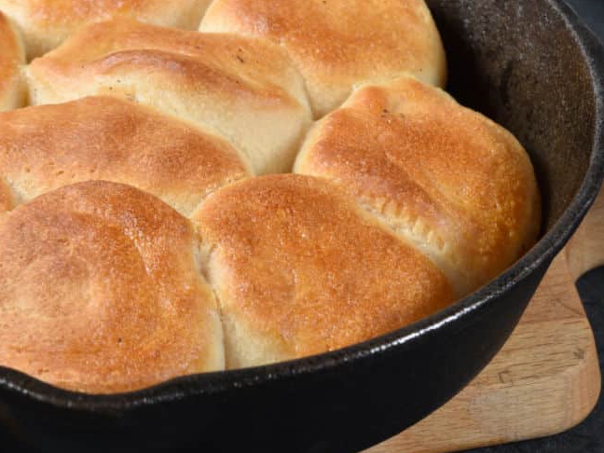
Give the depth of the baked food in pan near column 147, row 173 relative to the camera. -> Approximately 54.1 centimeters.
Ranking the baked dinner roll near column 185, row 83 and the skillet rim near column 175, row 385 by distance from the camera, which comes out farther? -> The baked dinner roll.
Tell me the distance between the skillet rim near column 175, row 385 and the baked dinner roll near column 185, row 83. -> Approximately 12.9 centimeters.
